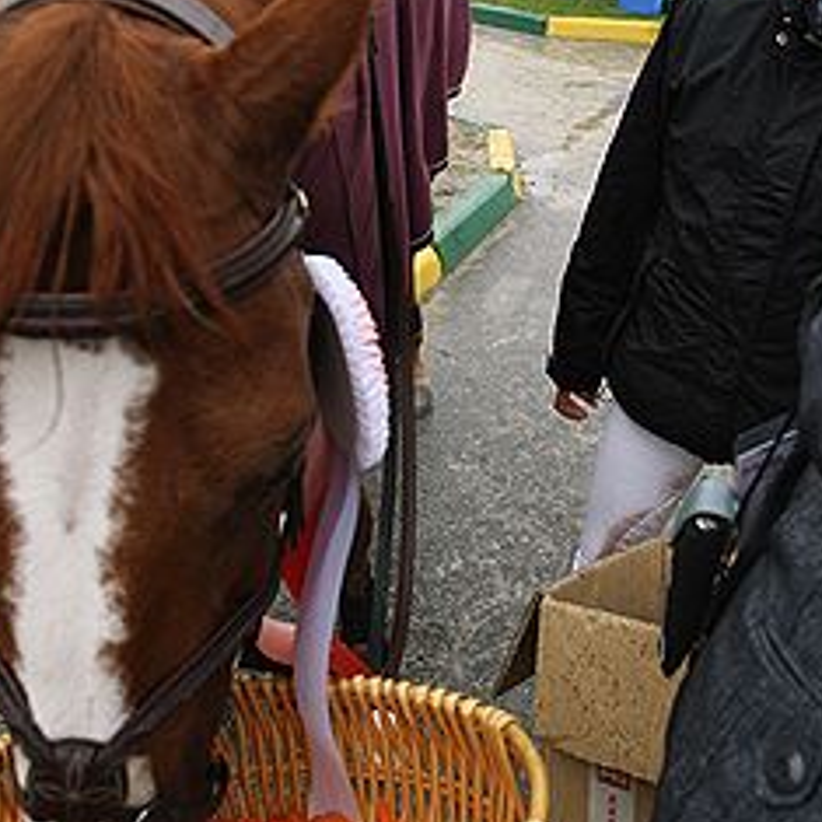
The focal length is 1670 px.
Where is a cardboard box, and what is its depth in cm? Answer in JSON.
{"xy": [599, 704], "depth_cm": 180.5}
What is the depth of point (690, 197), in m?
2.072
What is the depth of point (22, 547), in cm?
118.5
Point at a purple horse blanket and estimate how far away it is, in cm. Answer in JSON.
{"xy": [400, 12], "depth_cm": 200.4}
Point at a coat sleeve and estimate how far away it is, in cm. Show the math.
Location: (613, 229)
Edges: (571, 390), (676, 8)
Size in the image = sqrt((676 - 571)**2 + (390 - 8)**2) = 396 px
True size ~ 53.4 cm
Distance = focal length * true size / size in the image = 1670 * 53.4 / 396 = 225.2 cm
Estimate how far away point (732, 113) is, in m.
1.999
